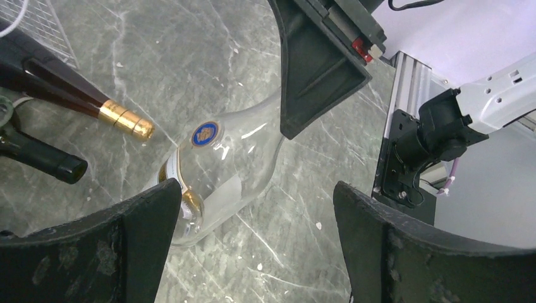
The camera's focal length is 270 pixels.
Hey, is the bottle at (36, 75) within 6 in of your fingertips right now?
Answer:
no
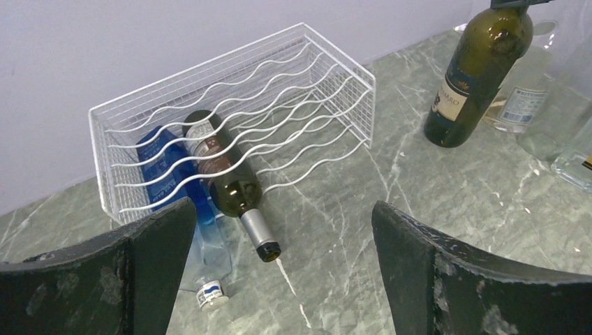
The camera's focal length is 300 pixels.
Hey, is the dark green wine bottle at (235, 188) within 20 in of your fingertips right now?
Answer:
yes
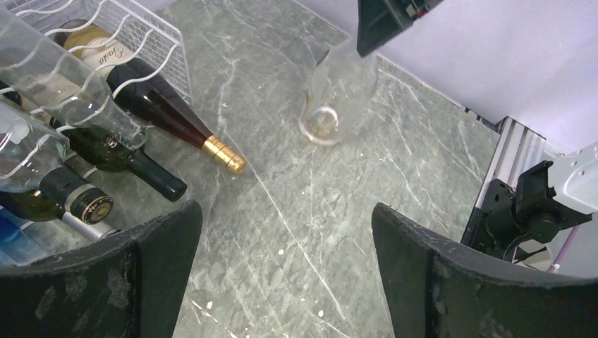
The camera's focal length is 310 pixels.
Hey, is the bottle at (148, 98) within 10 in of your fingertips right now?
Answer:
no
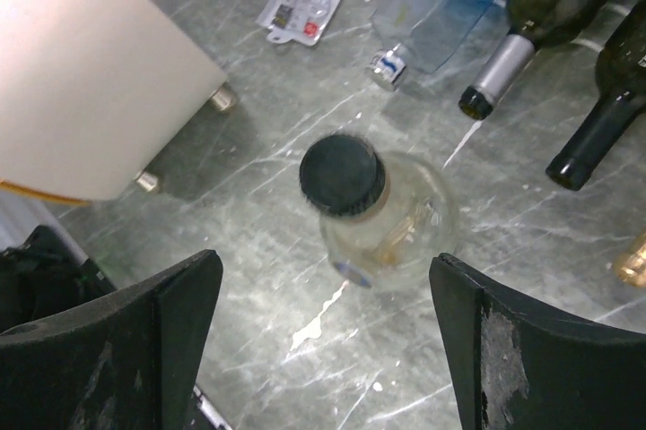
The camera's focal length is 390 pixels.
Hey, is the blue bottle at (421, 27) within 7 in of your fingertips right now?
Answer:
no
